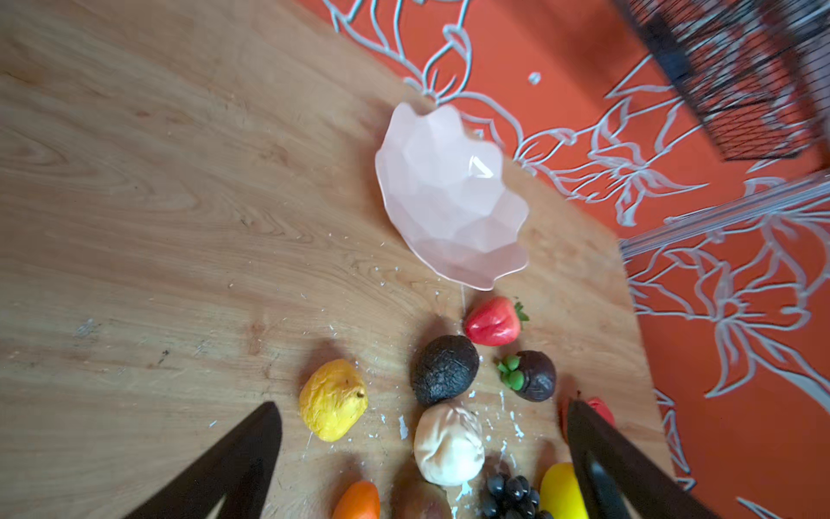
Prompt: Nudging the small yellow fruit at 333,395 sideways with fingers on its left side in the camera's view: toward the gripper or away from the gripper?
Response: toward the gripper

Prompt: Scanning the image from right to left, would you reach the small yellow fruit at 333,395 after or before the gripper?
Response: after

